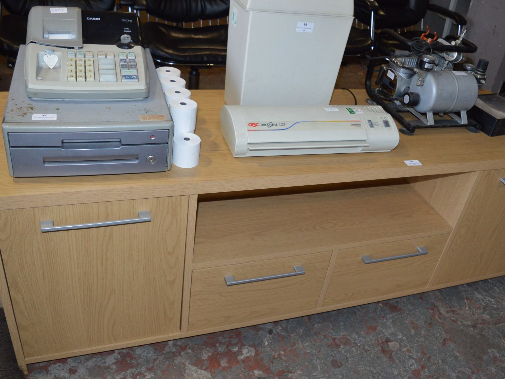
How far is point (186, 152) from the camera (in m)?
1.198
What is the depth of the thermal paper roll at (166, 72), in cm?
140.4
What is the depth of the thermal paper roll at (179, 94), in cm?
128.9
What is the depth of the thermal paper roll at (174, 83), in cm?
133.9
